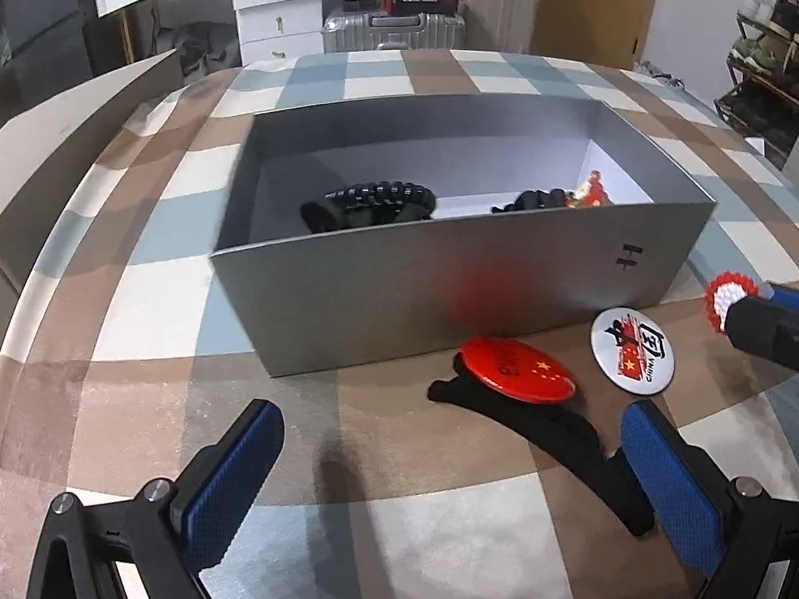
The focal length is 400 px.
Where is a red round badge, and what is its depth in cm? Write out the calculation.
Pixel: (510, 368)
Edge pixels: (463, 346), (572, 395)
Apparent size = sqrt((572 - 463)**2 + (395 - 346)**2) = 120 px
Physical size ~ 4.1 cm
Distance = focal length * physical size / apparent size = 400 * 4.1 / 120 = 13.7 cm
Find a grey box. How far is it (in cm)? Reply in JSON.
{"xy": [348, 297], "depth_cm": 11.8}
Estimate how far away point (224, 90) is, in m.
0.329
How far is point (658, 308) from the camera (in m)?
0.180
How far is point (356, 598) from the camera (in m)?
0.092
